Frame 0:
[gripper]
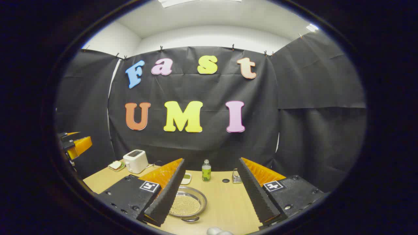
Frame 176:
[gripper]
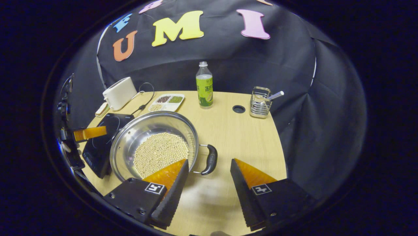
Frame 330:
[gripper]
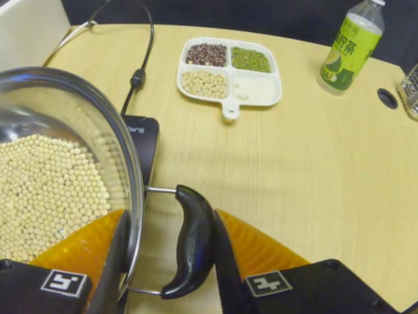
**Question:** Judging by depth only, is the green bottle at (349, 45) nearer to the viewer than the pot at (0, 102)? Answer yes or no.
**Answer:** No

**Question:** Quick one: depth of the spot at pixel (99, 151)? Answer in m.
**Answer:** 0.192

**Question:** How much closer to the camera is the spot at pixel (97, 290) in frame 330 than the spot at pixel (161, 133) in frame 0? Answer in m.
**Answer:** 0.828

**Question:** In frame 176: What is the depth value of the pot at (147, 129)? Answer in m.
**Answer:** 0.318

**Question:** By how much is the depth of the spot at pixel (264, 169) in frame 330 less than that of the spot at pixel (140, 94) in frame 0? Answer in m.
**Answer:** 0.513

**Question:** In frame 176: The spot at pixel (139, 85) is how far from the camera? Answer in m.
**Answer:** 0.676

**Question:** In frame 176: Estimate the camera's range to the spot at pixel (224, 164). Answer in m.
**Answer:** 0.261

